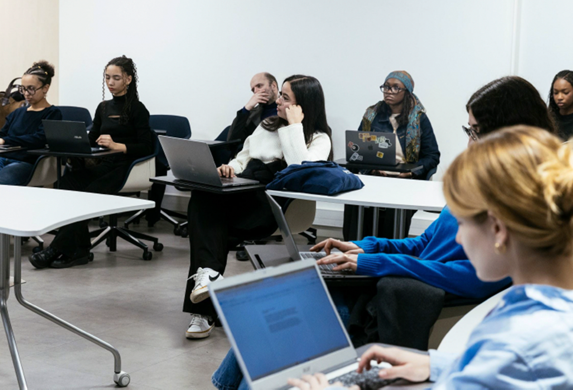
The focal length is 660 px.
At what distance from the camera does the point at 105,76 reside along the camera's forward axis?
15.1ft

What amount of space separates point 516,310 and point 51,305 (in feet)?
9.75

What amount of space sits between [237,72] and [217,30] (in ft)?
1.41

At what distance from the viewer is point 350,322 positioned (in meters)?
1.74

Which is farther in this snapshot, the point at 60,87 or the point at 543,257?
the point at 60,87

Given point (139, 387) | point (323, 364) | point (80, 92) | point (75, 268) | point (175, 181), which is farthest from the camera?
point (80, 92)

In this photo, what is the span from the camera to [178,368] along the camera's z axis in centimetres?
264

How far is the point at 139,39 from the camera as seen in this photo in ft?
20.3

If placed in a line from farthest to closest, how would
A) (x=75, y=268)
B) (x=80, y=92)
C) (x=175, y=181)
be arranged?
(x=80, y=92), (x=75, y=268), (x=175, y=181)

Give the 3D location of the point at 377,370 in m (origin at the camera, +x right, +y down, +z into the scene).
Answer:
(0.15, 0.29, 1.10)

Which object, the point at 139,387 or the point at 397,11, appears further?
the point at 397,11

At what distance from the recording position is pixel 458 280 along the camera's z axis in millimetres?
1693

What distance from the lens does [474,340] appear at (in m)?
0.87

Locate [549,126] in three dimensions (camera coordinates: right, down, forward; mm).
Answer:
(675, -176, 1702)

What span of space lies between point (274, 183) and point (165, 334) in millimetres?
869

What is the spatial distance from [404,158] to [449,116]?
86 centimetres

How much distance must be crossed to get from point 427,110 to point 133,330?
3.02 metres

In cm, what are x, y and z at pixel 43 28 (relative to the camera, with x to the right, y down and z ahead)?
(-240, -164, 653)

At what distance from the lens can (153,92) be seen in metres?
6.16

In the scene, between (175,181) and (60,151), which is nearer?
(175,181)

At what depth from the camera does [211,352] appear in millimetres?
2828

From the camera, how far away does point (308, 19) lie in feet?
18.0

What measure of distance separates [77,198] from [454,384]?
1920 mm
